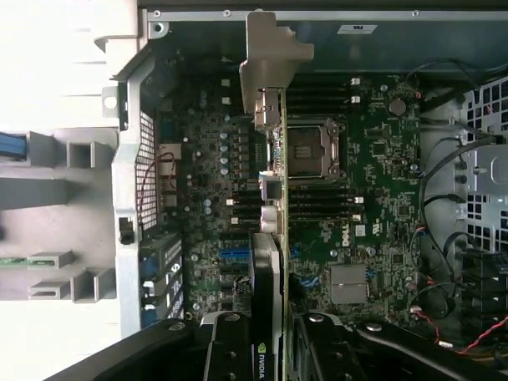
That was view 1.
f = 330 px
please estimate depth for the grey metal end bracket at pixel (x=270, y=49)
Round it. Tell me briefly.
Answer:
Maybe 5 inches.
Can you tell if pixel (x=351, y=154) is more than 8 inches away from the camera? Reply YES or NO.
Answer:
YES
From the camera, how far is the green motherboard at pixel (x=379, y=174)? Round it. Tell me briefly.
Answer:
15 inches.
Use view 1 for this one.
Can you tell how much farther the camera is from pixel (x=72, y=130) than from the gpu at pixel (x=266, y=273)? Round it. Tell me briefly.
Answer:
10 inches behind.
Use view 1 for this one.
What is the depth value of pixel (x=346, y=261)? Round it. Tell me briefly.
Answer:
I'd say 15 inches.
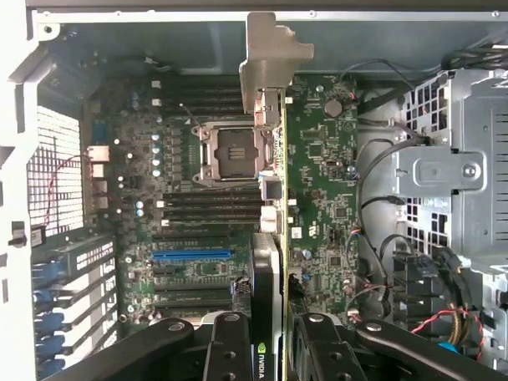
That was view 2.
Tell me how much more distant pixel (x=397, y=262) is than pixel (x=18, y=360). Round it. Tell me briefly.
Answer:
Close to 4 inches.
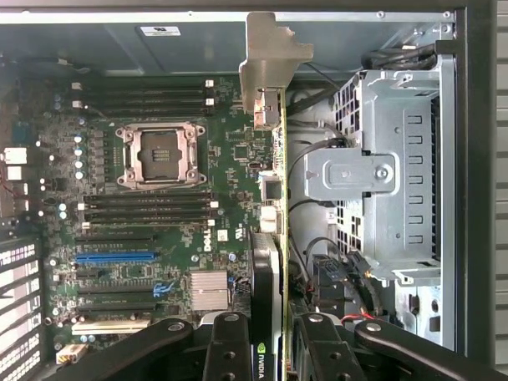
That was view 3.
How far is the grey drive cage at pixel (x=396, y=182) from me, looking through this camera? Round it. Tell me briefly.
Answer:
It's about 12 inches away.
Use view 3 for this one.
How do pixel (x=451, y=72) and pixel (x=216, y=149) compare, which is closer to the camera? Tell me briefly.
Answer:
Pixel (x=451, y=72), it seems.
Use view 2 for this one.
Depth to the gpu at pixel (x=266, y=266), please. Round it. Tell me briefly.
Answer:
Estimated at 5 inches.
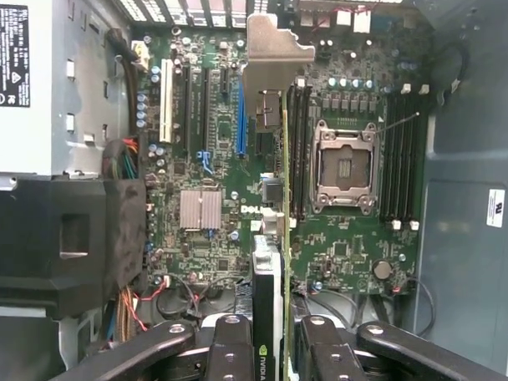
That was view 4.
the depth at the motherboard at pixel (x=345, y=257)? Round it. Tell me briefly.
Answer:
15 inches from the camera.
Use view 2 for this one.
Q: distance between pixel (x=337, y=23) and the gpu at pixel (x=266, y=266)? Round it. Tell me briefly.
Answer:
About 8 inches apart.
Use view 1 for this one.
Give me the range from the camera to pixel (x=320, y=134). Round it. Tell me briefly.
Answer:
That's 15 inches.
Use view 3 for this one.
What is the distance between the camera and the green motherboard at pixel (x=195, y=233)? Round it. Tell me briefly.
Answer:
About 15 inches.
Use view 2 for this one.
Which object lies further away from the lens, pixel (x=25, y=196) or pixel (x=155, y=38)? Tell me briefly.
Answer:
Pixel (x=155, y=38).
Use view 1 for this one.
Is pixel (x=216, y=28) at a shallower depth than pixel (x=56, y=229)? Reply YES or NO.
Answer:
YES
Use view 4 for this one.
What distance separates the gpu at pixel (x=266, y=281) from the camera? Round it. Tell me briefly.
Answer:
Around 5 inches.
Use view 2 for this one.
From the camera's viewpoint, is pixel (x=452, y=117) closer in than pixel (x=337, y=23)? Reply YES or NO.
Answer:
NO
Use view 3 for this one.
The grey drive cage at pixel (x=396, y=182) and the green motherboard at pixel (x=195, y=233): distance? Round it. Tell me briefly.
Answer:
It's about 9 inches.
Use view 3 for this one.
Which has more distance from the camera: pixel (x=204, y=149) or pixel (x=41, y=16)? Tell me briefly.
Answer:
I think pixel (x=204, y=149).
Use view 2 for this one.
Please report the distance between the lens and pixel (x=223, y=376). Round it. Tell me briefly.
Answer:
The depth is 3 inches.
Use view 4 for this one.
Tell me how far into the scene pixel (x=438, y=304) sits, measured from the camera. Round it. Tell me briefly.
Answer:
It's roughly 13 inches from the lens.
